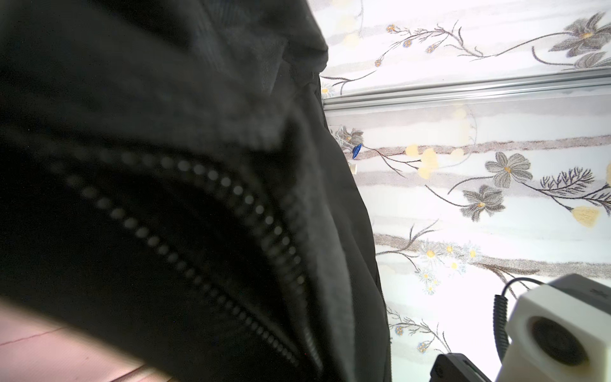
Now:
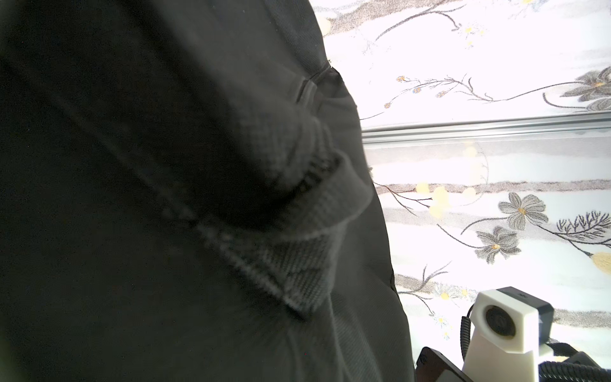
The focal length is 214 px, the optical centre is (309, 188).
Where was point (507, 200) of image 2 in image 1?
[494, 159]
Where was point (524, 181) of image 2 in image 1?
[511, 140]
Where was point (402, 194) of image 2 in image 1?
[392, 156]
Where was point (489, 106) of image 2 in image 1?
[479, 63]
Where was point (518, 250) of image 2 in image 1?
[503, 207]
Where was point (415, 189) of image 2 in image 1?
[405, 152]
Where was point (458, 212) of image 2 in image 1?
[446, 172]
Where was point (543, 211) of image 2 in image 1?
[528, 169]
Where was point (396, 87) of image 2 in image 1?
[386, 39]
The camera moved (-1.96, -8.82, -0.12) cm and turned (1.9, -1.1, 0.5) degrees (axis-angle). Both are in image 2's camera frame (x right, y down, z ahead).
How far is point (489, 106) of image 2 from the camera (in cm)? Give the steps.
Same point in image 1: (479, 63)
Lens distortion: small, but non-square pixels can throw off triangulation
Depth ≈ 55.1 cm
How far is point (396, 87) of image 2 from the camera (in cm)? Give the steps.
Same point in image 1: (386, 39)
Lens distortion: small, but non-square pixels can throw off triangulation
Depth ≈ 52.0 cm
